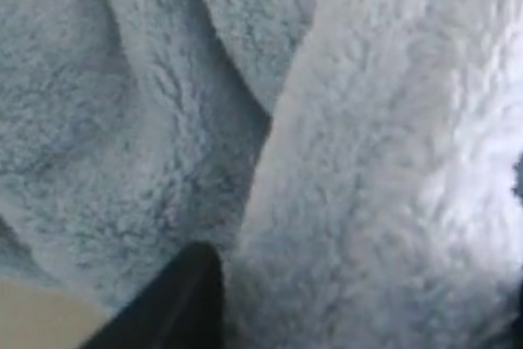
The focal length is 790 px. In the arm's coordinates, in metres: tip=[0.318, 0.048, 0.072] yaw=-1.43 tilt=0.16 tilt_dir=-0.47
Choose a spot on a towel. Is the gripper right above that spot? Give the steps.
Towel: pixel (403, 94)
Where the gripper would land: (364, 302)
Error right in the picture ≈ 0.003 m
Error up in the picture ≈ 0.035 m
Picture right, in the arm's axes = (cos(yaw), sin(yaw)) = (cos(-1.43), sin(-1.43)) = (0.140, -0.990)
Picture up, in the arm's axes = (-sin(yaw), cos(yaw)) = (0.990, 0.140)
Move = error right × picture right + error up × picture up = 0.003 × (0.140, -0.990) + 0.035 × (0.990, 0.140) = (0.035, 0.002) m
Goal = tip + move = (0.318, 0.048) + (0.035, 0.002) = (0.353, 0.050) m
Length of the move = √(0.035² + 0.002²) = 0.035 m
Lined up (within 0.02 m)? 0.035 ≥ 0.02, so no
